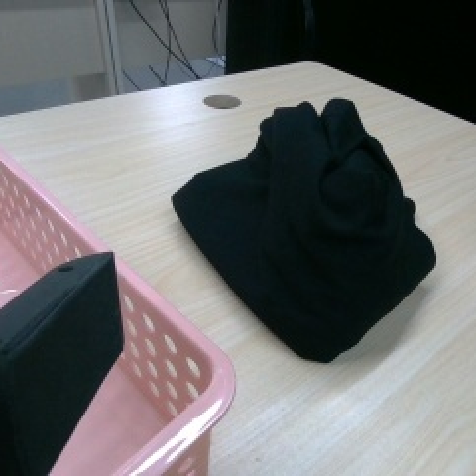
<question>Is the black cloth's width under 30 cm? Answer yes or no.</question>
<answer>Yes</answer>
